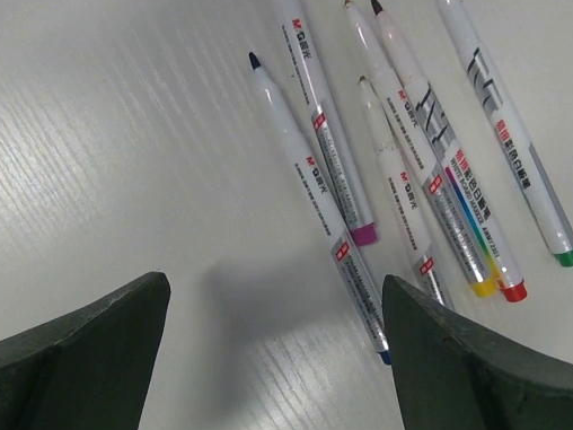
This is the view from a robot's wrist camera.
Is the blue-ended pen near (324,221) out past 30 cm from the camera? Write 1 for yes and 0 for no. 0
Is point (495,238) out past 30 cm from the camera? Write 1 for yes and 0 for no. 0
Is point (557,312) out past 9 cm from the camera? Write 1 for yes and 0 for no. 1
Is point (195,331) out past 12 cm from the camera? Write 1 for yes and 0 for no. 1
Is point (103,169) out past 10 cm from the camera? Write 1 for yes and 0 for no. 1
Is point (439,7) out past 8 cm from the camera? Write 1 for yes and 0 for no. 1
